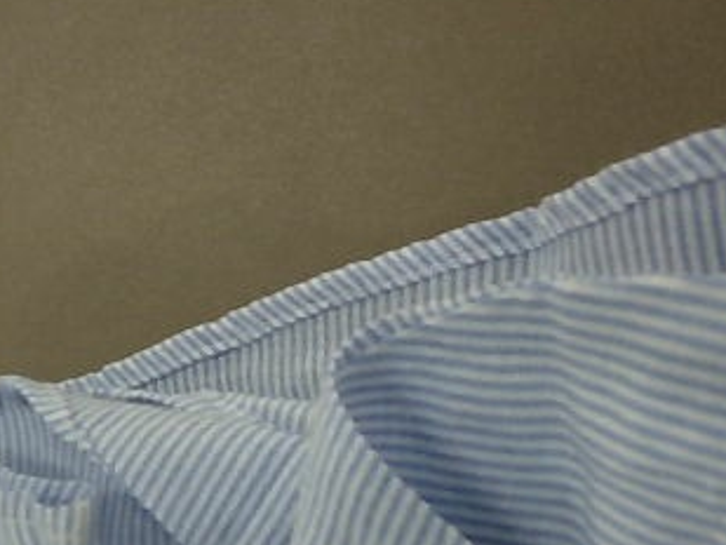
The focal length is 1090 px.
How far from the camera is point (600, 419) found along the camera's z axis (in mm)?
146

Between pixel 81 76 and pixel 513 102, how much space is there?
0.099m

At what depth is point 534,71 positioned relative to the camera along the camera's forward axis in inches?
7.88

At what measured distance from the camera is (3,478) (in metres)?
0.198

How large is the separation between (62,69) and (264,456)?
0.109m

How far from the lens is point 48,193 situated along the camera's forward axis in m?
0.242

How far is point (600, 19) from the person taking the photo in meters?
0.196

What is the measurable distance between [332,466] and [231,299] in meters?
0.067

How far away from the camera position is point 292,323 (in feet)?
0.691

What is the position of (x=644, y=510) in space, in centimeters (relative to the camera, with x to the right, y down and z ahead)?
(3.6, 3.1, 14.0)

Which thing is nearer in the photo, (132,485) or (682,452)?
(682,452)

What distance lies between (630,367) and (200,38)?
127mm

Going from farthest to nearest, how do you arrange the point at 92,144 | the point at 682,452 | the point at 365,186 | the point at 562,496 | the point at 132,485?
the point at 92,144
the point at 365,186
the point at 132,485
the point at 562,496
the point at 682,452

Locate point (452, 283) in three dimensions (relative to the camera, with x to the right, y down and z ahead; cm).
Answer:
(1.6, 0.2, 19.9)

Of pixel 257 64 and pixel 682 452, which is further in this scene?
pixel 257 64

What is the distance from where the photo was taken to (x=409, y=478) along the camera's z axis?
0.162 m

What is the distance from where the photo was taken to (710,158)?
0.175 metres

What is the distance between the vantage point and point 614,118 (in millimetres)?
194

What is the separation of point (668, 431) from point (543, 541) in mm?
37

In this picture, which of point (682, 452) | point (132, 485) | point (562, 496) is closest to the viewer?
point (682, 452)

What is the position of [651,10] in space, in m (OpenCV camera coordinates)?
(0.049, -0.044, 0.193)

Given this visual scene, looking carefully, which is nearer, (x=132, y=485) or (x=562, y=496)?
(x=562, y=496)

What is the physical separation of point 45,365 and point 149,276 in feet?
0.111
